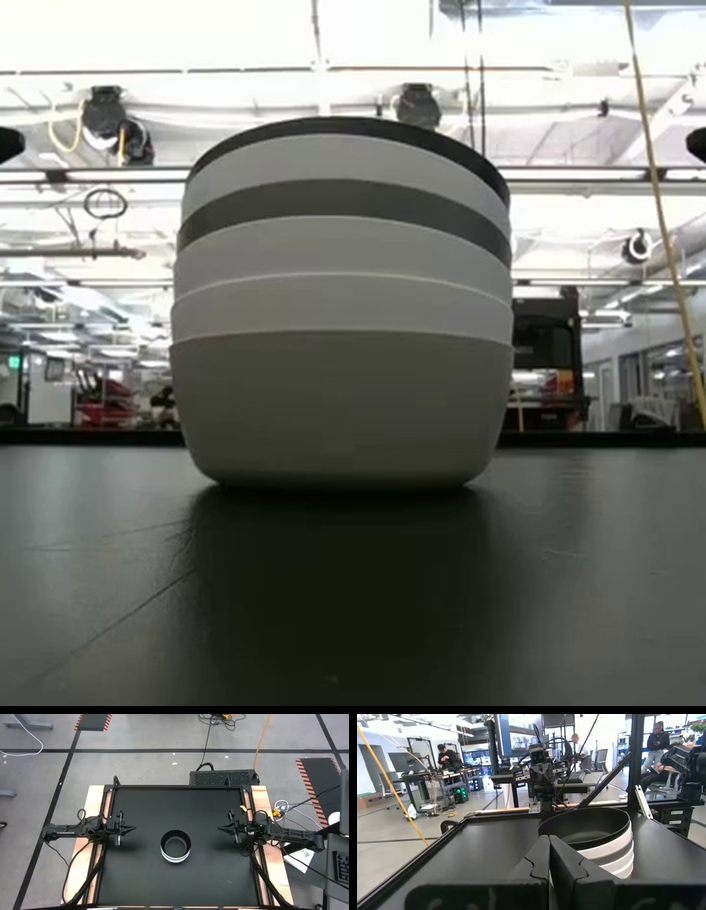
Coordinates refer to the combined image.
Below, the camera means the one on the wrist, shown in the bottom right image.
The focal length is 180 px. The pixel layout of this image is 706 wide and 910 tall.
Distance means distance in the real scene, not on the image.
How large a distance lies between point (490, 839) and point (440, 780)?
14.497ft

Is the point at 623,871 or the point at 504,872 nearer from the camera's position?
the point at 623,871

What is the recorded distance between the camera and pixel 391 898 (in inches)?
14.52

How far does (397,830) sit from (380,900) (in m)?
3.652

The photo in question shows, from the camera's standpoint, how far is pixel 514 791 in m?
1.827

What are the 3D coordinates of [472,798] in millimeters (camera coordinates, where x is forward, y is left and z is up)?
(5151, 1771, 457)

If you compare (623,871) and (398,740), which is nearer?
(623,871)

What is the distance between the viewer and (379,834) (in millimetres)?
3107

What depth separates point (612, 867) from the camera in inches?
9.89

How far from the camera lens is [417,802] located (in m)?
4.560

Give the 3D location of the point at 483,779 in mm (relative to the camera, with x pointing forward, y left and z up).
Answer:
(5588, 1558, 1083)

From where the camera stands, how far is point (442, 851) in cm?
55.0

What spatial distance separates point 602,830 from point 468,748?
18.149 feet

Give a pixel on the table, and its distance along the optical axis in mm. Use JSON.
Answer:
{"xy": [498, 845], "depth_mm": 554}

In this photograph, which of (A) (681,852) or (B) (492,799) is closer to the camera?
(A) (681,852)

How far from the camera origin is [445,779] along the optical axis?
4626mm

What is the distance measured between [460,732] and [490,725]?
4.380 meters

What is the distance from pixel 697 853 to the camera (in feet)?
1.355
